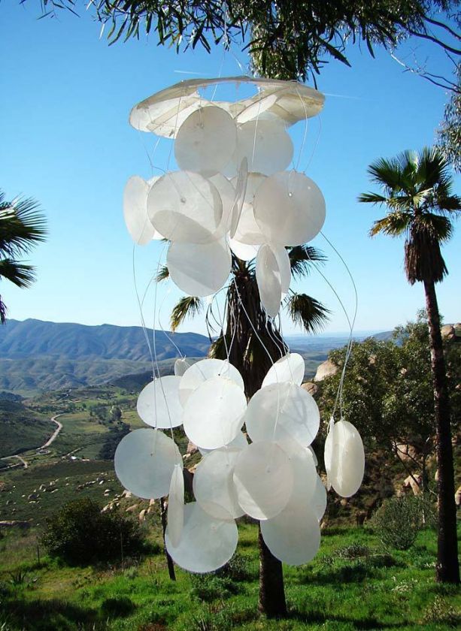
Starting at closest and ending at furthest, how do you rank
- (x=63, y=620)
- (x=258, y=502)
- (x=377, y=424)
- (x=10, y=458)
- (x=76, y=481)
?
(x=258, y=502), (x=63, y=620), (x=377, y=424), (x=76, y=481), (x=10, y=458)

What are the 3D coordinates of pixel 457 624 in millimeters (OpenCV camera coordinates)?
(2483, 3383, 4906)

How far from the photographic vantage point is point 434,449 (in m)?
14.2

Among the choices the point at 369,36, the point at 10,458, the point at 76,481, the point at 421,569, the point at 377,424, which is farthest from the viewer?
the point at 10,458

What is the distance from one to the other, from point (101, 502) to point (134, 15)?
23.5m

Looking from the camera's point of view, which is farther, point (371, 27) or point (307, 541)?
point (371, 27)

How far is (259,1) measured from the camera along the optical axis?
8.94 ft

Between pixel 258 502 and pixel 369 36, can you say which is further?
pixel 369 36

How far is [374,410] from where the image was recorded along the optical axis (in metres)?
12.6

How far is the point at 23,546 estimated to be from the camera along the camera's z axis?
13.3 metres

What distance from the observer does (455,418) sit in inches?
502

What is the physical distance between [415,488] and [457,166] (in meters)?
11.4

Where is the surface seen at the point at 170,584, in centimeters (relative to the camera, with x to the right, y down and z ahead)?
(-109, 488, 812)

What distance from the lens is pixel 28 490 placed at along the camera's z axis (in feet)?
91.2

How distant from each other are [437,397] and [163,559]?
8120 millimetres

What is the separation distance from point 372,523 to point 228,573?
19.9 feet

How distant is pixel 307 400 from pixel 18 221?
5.84 m

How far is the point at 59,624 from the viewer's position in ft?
19.8

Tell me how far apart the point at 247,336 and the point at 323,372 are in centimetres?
1736

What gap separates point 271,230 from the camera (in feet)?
3.51

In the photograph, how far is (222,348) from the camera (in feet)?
17.7

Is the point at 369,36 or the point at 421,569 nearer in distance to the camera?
the point at 369,36

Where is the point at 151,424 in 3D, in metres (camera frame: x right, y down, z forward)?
(-0.22, 0.30, 1.26)
